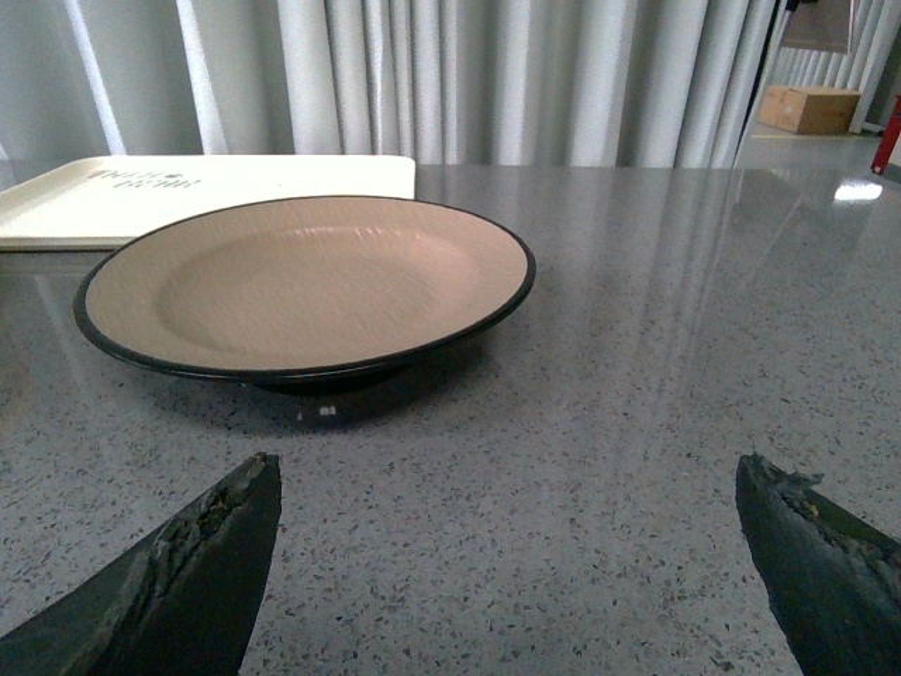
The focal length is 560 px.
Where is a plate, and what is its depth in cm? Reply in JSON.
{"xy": [304, 282], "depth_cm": 33.0}
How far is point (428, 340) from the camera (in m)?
0.223
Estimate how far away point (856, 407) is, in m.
0.267
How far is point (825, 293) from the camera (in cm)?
38.3
